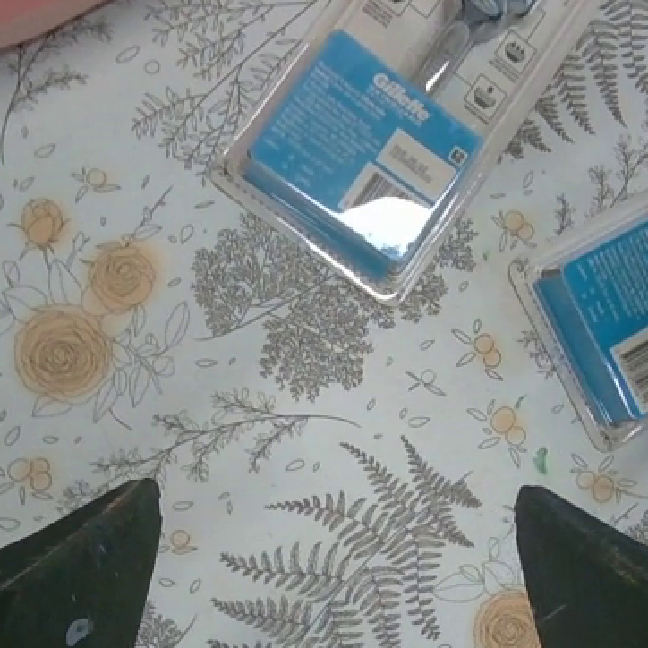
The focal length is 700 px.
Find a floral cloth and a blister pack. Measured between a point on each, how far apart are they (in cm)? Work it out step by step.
Floral cloth: pixel (36, 317), depth ≈ 29.4 cm
Blister pack: pixel (417, 76), depth ≈ 32.0 cm
Offset in the image plane ≈ 19.9 cm
Depth offset = 32.0 − 29.4 = 2.6 cm
Straight-line distance = √(offset in the image plane² + depth offset²) = √(19.9² + 2.6²) = 20.1 cm
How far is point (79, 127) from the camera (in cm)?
29.8
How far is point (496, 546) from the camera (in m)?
0.328
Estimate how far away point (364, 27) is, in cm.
31.9
